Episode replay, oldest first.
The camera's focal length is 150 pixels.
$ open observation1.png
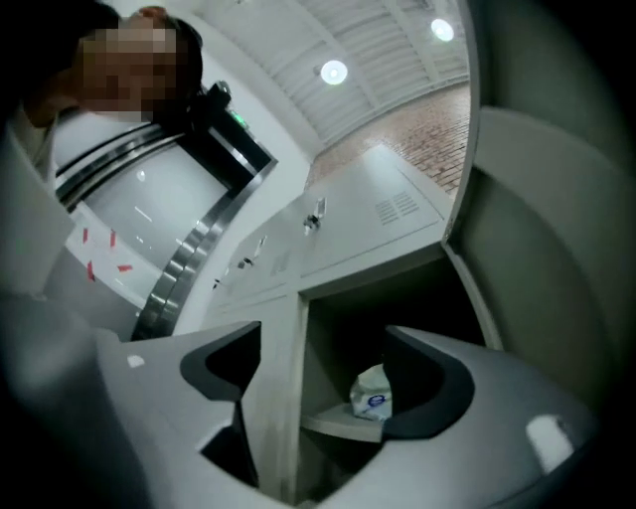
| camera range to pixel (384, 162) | 0.331 m |
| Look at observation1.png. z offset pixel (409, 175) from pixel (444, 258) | 0.092 m |
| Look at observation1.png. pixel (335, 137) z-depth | 2.969 m |
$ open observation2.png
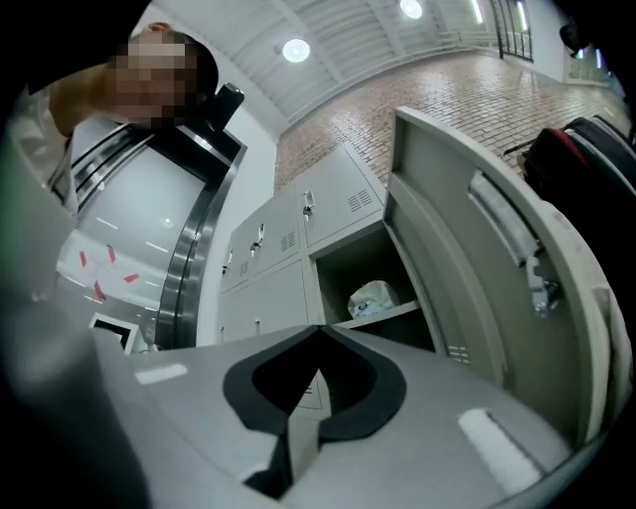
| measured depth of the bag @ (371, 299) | 0.374 m |
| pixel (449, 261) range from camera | 0.152 m |
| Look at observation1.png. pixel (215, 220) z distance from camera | 1.012 m |
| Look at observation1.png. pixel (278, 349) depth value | 0.214 m |
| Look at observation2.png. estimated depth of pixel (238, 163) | 1.298 m |
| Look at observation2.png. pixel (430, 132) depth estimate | 0.114 m |
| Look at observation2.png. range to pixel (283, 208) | 0.650 m |
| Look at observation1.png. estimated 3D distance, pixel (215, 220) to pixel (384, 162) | 1.184 m |
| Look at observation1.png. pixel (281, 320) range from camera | 0.248 m |
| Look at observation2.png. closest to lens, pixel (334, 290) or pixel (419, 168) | Pixel (419, 168) |
